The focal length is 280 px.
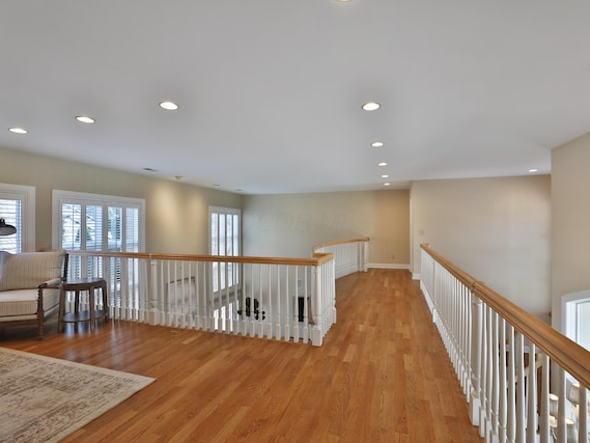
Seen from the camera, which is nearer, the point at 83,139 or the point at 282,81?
the point at 282,81

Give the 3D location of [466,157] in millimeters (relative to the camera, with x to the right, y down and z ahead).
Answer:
(2699, -1011, 4313)

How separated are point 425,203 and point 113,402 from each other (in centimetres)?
665

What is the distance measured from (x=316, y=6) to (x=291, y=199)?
8.23 metres

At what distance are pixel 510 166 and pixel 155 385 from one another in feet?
20.7

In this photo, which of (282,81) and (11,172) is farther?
(11,172)

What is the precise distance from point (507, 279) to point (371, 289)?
333 cm

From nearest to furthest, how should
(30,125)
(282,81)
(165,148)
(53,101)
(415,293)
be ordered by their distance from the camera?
1. (282,81)
2. (53,101)
3. (30,125)
4. (165,148)
5. (415,293)

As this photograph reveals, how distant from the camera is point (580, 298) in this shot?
3262 mm

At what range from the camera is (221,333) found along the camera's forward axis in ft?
11.5

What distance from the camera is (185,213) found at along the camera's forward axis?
716 cm

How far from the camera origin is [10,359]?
2.84 m

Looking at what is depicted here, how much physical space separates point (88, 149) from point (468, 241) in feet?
24.7

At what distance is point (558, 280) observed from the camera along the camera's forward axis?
364cm

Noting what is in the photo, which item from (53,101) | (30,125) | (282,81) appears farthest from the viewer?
(30,125)

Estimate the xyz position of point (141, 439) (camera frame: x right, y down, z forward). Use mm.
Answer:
(-945, 1348, 1767)

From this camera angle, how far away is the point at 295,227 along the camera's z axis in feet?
31.3

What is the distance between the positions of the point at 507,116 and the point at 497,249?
15.8 ft

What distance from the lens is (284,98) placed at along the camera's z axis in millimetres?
2322

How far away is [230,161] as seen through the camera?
4.64 metres

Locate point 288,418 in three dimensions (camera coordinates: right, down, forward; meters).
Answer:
(-0.04, 1.36, 1.94)

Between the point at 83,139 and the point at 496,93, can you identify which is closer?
the point at 496,93

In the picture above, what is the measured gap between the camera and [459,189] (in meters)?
6.51
